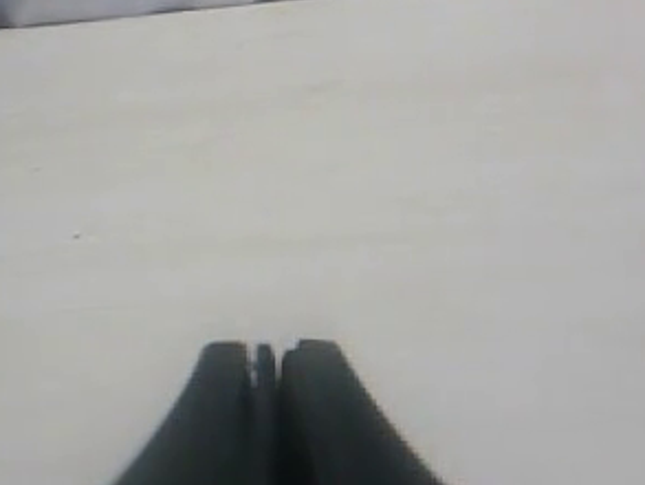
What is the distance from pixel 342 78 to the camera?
20.92 inches

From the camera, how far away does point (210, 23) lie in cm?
59.1

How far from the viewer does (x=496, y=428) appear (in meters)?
0.343

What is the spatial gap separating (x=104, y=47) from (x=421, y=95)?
0.178 m

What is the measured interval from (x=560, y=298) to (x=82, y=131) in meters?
0.239

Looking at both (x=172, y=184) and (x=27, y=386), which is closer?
(x=27, y=386)

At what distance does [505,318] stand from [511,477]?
0.071 metres

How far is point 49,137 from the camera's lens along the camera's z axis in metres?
0.500

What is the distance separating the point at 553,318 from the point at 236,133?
0.181 m

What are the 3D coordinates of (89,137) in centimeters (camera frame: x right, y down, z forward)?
(-10.9, -4.9, 49.8)

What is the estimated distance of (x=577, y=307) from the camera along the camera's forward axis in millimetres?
386

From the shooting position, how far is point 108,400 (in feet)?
1.191

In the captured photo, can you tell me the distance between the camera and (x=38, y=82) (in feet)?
1.784

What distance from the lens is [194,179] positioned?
0.467 m

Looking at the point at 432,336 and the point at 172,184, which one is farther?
the point at 172,184

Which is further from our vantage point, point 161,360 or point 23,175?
point 23,175

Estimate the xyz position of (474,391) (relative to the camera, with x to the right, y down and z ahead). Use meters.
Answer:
(0.049, 0.048, 0.356)

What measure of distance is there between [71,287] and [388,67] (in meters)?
0.209

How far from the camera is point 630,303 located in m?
0.386

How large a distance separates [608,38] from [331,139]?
0.539 ft

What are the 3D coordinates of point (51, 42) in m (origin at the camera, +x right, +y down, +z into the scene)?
(-0.147, -0.108, 0.580)
